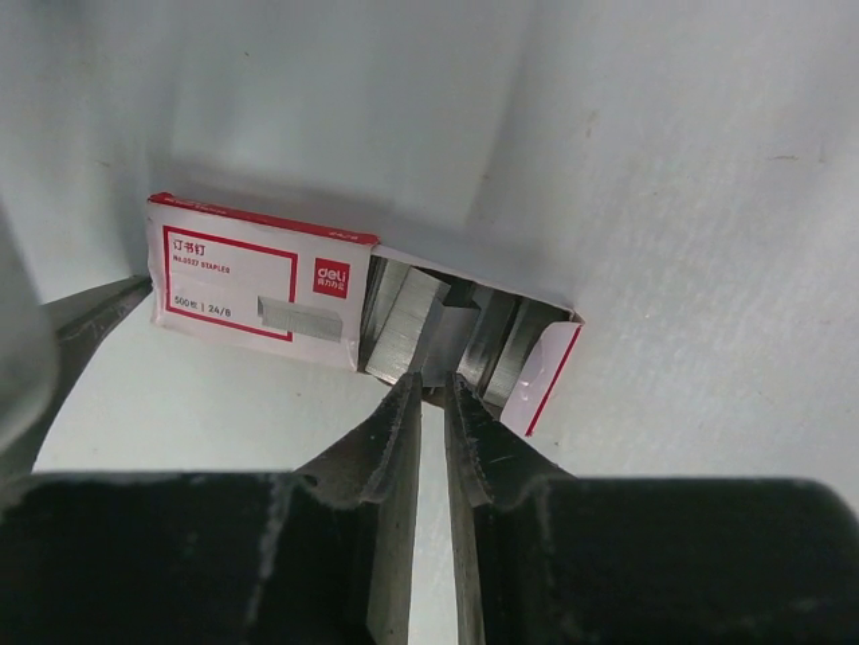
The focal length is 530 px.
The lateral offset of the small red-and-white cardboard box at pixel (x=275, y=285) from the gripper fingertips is 1.7 inches left.
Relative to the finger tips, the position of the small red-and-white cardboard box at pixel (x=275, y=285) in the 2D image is higher.
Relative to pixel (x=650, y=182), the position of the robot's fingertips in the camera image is lower.
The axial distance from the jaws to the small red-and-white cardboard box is 0.8 inches.
